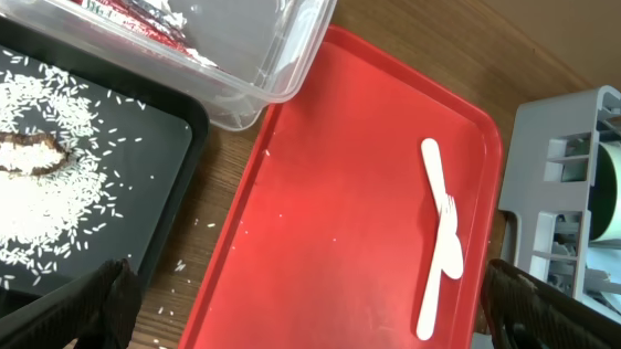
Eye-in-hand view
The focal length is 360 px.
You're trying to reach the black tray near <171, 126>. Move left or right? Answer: Should be left.
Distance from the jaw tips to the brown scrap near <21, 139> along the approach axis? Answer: About 15.6 cm, forward only.
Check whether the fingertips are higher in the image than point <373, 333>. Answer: Yep.
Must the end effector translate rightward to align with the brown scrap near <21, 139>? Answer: nope
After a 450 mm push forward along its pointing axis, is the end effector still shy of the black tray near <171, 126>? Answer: nope
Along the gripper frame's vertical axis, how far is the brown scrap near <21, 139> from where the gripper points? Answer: The gripper should go 3.0 cm down.
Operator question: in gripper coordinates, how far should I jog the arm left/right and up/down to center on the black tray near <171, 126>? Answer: You'd move 12.3 cm left and 4.7 cm down.
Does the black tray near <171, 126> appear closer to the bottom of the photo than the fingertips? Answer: Nope.
